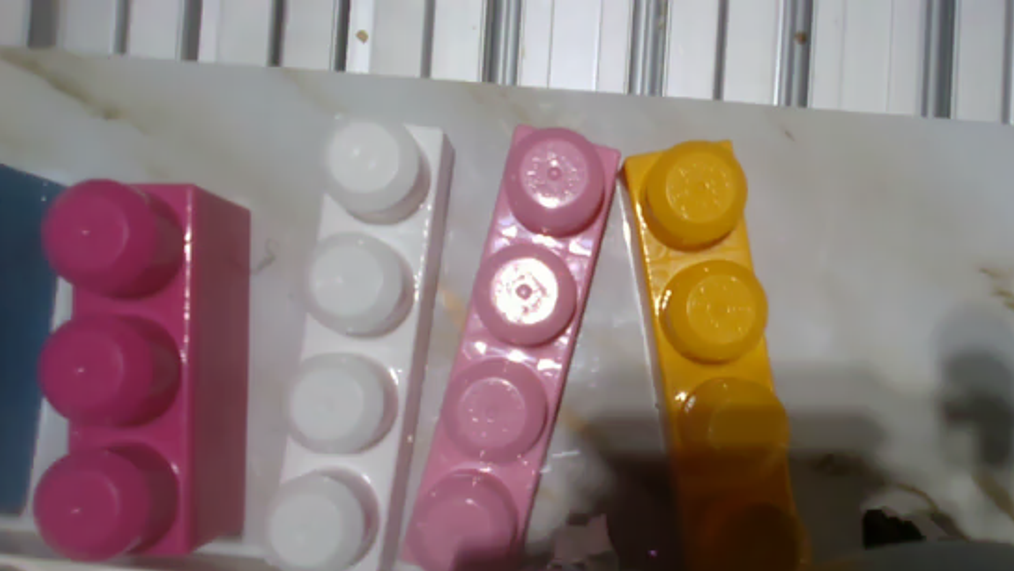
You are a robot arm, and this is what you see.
(1) Should a rope on the magenta brick seen at column 140, row 493 be pulled leftwards to centre it in the frame?
Solution: no
(2) To crop the blue brick seen at column 15, row 194 out of the photo while keeping the magenta brick seen at column 140, row 493, which edge should you trim from: top or bottom?
Solution: top
